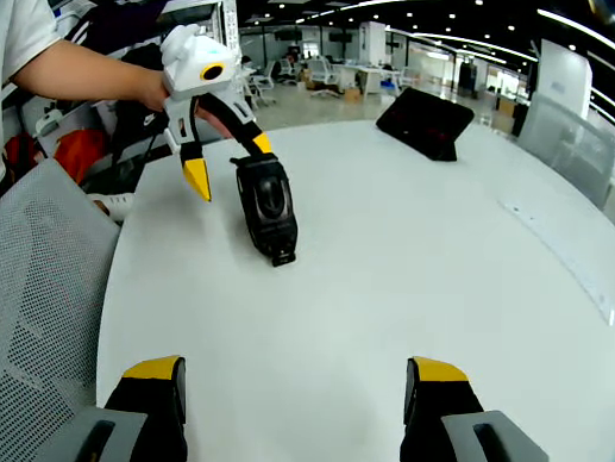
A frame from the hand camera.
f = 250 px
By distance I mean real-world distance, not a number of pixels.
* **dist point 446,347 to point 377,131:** 52.5 centimeters
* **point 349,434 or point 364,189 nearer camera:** point 349,434
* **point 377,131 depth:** 56.8 centimeters
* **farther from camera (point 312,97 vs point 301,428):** point 312,97
